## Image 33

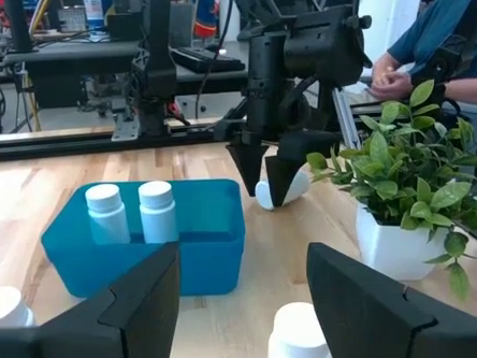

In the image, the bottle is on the left.
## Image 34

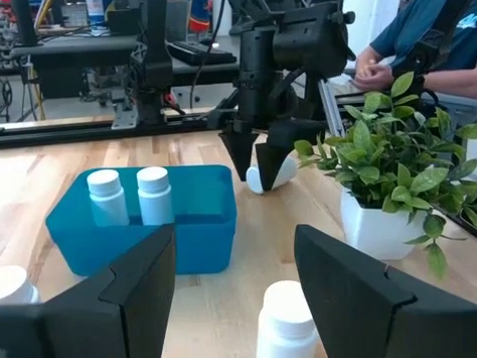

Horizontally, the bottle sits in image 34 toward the left.
